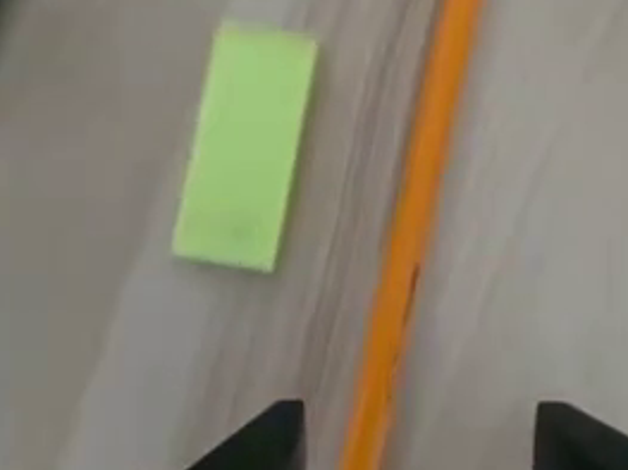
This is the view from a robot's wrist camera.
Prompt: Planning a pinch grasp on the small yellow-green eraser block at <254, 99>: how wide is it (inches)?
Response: Something like 0.8 inches.

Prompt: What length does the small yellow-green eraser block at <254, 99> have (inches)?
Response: Approximately 1.9 inches.

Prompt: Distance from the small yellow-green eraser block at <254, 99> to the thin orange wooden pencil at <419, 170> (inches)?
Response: Roughly 1.4 inches in a straight line.

